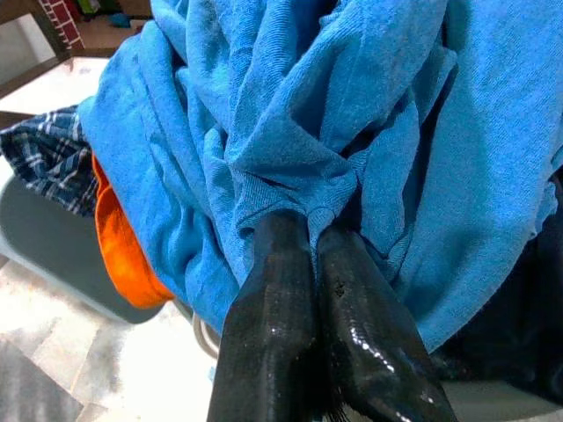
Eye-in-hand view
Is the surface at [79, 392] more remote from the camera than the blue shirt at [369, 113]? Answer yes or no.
Yes.
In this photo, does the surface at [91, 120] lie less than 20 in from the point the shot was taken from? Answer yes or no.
Yes.
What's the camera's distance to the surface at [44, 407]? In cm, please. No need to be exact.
Approx. 78 cm.
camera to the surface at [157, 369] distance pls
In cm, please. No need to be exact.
Approx. 79 cm.
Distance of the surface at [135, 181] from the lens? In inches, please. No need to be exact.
Approx. 6 in.
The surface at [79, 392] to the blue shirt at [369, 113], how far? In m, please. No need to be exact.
Approx. 0.95 m.
